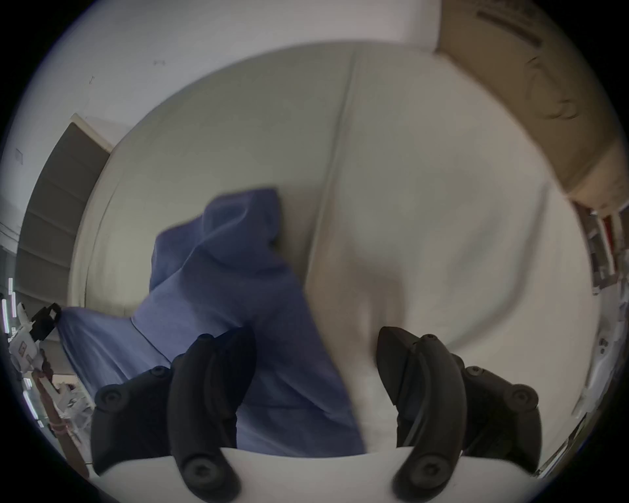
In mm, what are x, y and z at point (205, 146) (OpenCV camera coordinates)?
(-129, -124, 172)

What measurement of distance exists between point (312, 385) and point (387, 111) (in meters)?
0.24

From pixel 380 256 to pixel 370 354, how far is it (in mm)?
60

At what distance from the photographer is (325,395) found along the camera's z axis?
0.279ft

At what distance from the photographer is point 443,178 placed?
0.393 ft

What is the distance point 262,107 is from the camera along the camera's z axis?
0.584ft

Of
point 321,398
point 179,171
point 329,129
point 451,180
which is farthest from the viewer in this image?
point 179,171

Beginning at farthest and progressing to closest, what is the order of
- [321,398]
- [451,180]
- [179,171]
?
[179,171] > [451,180] > [321,398]

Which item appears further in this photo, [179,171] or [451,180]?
[179,171]

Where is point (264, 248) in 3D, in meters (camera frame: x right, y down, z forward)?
(-0.033, -0.002, 0.118)

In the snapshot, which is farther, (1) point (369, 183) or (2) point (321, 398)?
(1) point (369, 183)

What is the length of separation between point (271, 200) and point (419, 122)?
6.64 inches

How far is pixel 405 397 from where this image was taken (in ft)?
0.21

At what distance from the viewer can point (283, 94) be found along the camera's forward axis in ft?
0.60

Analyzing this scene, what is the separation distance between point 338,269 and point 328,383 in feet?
0.23

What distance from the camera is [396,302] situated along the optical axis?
3.98 inches

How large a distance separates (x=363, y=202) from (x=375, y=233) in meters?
0.02

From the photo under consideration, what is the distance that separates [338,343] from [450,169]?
0.16 meters

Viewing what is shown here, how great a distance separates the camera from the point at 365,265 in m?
0.11

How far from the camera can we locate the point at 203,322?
106mm

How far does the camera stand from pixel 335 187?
0.424ft

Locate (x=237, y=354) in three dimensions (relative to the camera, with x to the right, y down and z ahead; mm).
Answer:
(-41, 55, 84)
